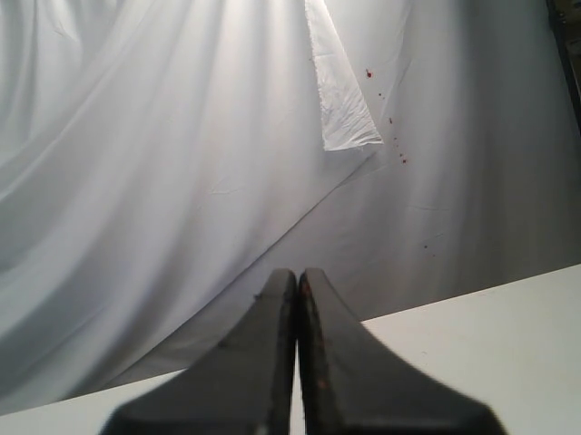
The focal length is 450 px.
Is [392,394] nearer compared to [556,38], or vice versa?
[392,394]

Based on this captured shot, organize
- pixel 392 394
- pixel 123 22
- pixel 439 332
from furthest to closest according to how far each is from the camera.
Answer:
pixel 123 22 > pixel 439 332 > pixel 392 394

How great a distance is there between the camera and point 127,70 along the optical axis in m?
1.265

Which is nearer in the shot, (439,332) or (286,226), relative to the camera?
(439,332)

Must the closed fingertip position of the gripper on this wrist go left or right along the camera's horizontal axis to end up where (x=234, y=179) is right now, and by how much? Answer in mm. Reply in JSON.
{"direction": "left", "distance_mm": 168}

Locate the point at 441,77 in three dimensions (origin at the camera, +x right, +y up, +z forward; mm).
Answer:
(449, 364, 1342)

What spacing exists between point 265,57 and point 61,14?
563 millimetres

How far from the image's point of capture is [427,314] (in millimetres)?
748

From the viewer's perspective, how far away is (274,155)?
1.328 metres

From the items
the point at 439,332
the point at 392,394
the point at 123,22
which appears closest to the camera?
the point at 392,394

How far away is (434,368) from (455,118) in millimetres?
921

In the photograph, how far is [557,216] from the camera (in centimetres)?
136.5

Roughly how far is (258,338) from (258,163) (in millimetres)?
1254

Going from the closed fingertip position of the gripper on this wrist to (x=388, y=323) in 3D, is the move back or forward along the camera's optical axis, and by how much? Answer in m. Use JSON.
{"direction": "forward", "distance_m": 0.639}

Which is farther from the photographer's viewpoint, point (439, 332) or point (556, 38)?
point (556, 38)

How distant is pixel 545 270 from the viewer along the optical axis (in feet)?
4.525

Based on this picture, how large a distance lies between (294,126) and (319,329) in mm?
1267

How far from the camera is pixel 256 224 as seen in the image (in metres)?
1.341

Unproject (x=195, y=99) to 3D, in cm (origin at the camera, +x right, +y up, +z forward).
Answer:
(-27.4, 28.8, 129.0)

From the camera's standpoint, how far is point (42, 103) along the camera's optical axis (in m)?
1.247

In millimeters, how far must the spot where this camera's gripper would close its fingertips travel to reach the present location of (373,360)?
50

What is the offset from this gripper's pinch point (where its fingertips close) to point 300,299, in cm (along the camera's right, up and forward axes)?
(0.0, 1.1, -1.9)

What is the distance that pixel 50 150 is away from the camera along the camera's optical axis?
126.6cm

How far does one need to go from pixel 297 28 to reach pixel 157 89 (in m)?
0.438

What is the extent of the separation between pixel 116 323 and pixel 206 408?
4.620 ft

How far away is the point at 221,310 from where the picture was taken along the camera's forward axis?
136.2 centimetres

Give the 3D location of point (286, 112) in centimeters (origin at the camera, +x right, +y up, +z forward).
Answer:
(-1.3, 25.6, 132.3)
